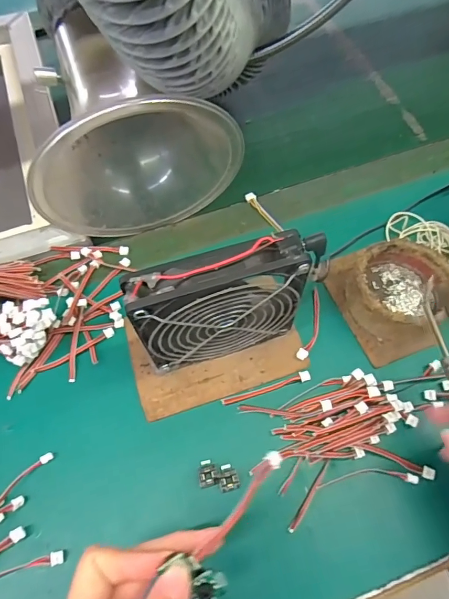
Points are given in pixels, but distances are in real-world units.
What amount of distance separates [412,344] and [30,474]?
1.067ft

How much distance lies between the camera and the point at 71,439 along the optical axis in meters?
0.319

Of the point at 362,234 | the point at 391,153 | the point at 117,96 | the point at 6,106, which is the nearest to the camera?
the point at 117,96

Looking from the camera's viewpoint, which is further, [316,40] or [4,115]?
[316,40]

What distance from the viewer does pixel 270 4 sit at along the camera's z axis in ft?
1.170

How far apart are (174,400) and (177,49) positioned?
252 millimetres

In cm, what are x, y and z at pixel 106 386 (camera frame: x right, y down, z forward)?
(-9.9, 7.4, 33.5)

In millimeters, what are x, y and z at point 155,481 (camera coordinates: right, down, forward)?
(-53, 139, 304)

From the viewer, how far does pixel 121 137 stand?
0.381 m

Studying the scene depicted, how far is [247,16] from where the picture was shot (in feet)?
1.058

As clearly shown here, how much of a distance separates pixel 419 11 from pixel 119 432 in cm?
74.7

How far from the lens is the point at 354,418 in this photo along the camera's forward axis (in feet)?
1.006

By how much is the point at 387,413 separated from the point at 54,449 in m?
0.264

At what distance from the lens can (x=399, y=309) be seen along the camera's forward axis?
1.158 ft

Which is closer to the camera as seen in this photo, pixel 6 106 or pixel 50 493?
pixel 50 493

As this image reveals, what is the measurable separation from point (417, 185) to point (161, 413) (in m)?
0.348

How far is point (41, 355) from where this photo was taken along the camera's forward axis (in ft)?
1.134

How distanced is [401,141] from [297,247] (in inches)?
12.59

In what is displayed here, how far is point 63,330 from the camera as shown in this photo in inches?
14.00

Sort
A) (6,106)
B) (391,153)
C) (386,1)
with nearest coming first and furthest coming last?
(391,153) < (6,106) < (386,1)

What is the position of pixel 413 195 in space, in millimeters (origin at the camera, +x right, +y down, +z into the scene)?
(199, -110, 416)

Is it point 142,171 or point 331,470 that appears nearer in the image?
point 331,470

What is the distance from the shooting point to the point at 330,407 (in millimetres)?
314
